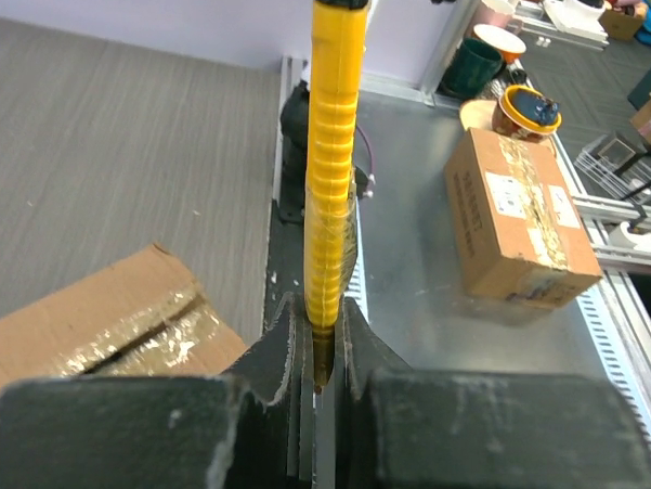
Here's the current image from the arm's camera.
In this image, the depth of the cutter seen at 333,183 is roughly 9.0 cm.
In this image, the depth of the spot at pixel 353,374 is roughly 7.9 cm.
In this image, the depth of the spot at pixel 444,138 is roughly 80.5 cm.
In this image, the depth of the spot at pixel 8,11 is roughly 71.0 cm.
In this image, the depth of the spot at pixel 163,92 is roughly 68.7 cm.
